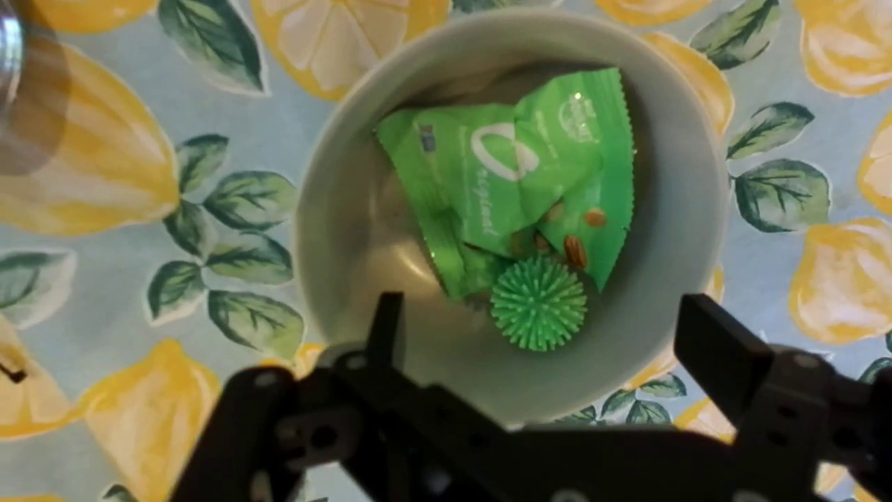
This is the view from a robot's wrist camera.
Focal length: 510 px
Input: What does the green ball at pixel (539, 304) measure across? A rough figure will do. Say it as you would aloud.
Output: four centimetres
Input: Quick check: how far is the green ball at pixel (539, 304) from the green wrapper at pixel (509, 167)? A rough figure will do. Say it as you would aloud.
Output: five centimetres
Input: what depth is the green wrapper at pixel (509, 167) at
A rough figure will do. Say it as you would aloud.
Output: eighteen centimetres
